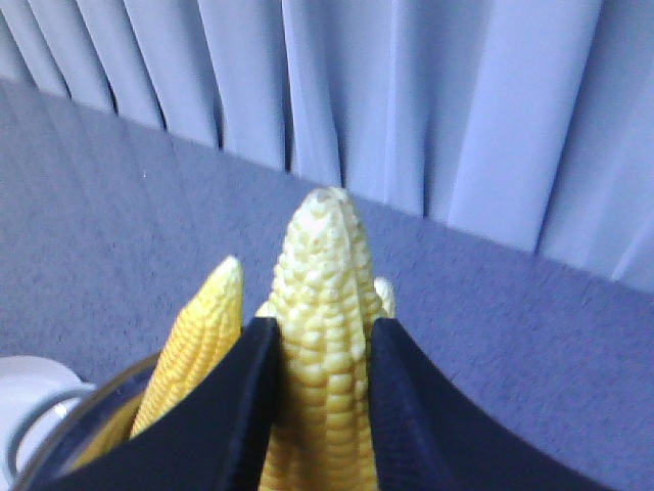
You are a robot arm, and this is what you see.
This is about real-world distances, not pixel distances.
Question: Calculate the distance from the spot at pixel (191, 317) to the spot at pixel (499, 324). A rough figure will do. Reply in plain English.
Answer: Estimated: 0.32 meters.

Question: If you measured from the camera, would the spot at pixel (499, 324) or the spot at pixel (333, 115) be closer? Reply in plain English.
Answer: The spot at pixel (499, 324) is in front.

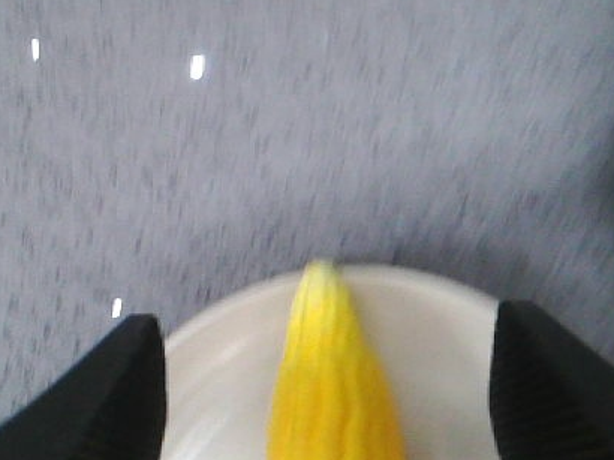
Question: Calculate the distance from the spot at pixel (134, 206) to the spot at pixel (391, 65). A rough figure will do. Reply in plain English.
Answer: Estimated: 0.12 meters.

Question: If you measured from the camera, would the spot at pixel (138, 12) or the spot at pixel (514, 339) be closer? Reply in plain English.
Answer: The spot at pixel (514, 339) is in front.

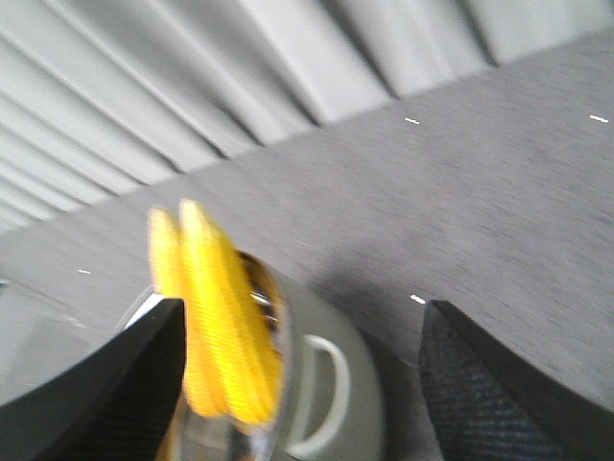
Question: Calculate the distance from the spot at pixel (92, 66) to the spot at pixel (325, 299). A rough figure will do. Reply in plain English.
Answer: Estimated: 0.50 meters.

Question: If you measured from the camera, would the spot at pixel (276, 96) or the spot at pixel (557, 289) be closer? Reply in plain English.
Answer: The spot at pixel (557, 289) is in front.

